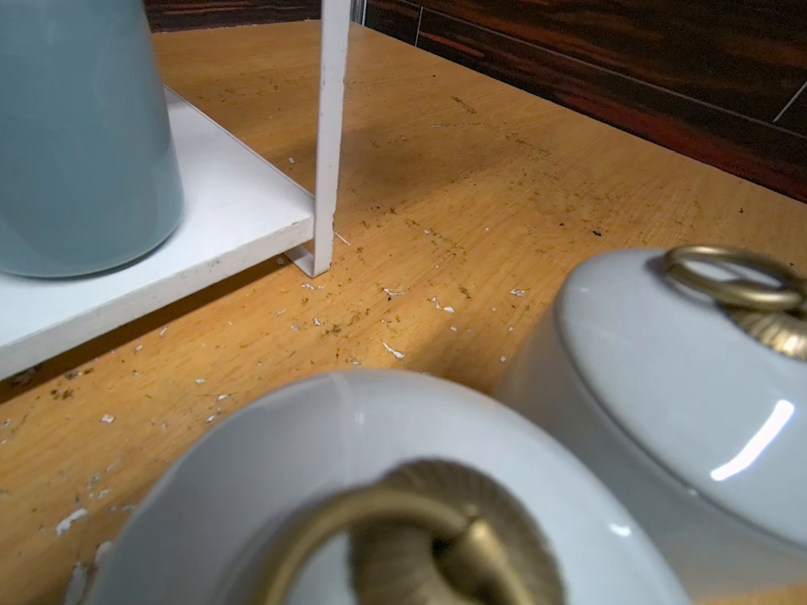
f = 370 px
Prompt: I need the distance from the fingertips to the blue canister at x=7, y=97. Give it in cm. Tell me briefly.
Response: It measures 12.9 centimeters.

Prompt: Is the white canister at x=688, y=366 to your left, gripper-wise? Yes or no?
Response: no

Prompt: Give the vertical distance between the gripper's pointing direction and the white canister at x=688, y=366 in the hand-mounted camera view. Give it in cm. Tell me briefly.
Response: Should be 5.2 centimeters up.

